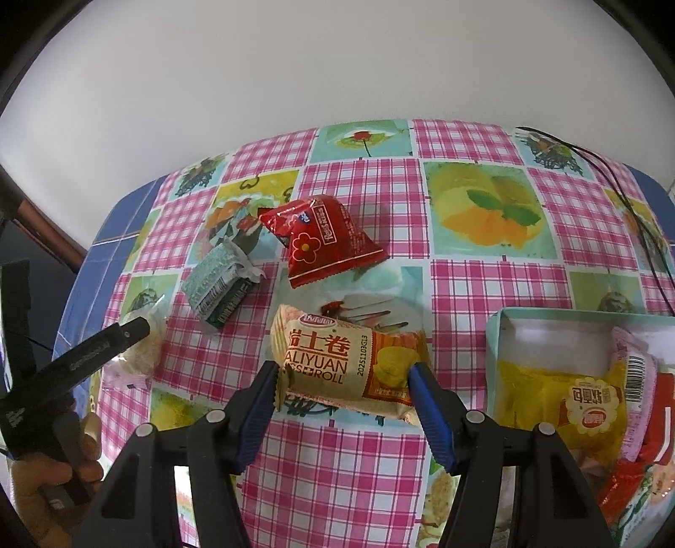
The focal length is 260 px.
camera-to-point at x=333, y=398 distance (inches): 4.3
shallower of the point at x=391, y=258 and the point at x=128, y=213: point at x=391, y=258
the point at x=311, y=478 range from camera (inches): 5.5
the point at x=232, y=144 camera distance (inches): 12.9
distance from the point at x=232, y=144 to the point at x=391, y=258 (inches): 12.7
